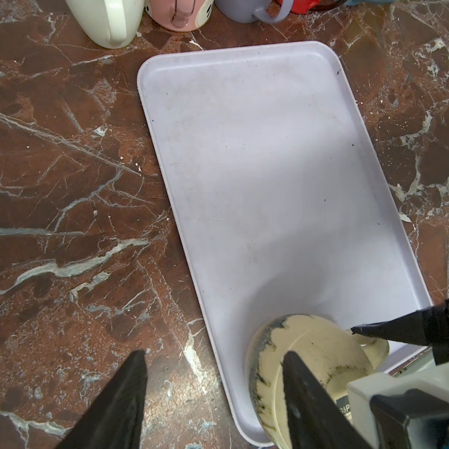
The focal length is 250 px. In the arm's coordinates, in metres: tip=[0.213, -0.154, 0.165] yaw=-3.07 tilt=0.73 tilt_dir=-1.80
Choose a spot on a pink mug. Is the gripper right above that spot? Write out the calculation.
Pink mug: at (178, 14)
Where the gripper would land: (173, 318)
Error right in the image ≈ -0.007 m
Error up in the image ≈ 0.291 m
Image right, in the arm's axes = (cos(yaw), sin(yaw)) = (cos(-3.07), sin(-3.07)) = (-0.997, -0.072)
Image up, in the arm's axes = (-sin(yaw), cos(yaw)) = (0.072, -0.997)
Move = error right × image right + error up × image up = -0.007 × (-0.997, -0.072) + 0.291 × (0.072, -0.997) = (0.028, -0.290) m
Goal = tip + move = (0.213, -0.154) + (0.028, -0.290) = (0.241, -0.444) m
Length of the move = √(0.028² + (-0.290)²) = 0.291 m
Lined up (within 0.02 m)? 0.291 ≥ 0.02, so no
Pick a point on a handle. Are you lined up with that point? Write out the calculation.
Handle: at (262, 17)
Where the gripper would land: (173, 318)
Error right in the image ≈ 0.094 m
Error up in the image ≈ 0.322 m
Image right, in the arm's axes = (cos(yaw), sin(yaw)) = (cos(-3.07), sin(-3.07)) = (-0.997, -0.072)
Image up, in the arm's axes = (-sin(yaw), cos(yaw)) = (0.072, -0.997)
Move = error right × image right + error up × image up = 0.094 × (-0.997, -0.072) + 0.322 × (0.072, -0.997) = (-0.071, -0.328) m
Goal = tip + move = (0.213, -0.154) + (-0.071, -0.328) = (0.142, -0.482) m
Length of the move = √((-0.071)² + (-0.328)²) = 0.336 m
Lined up (within 0.02 m)? 0.336 ≥ 0.02, so no
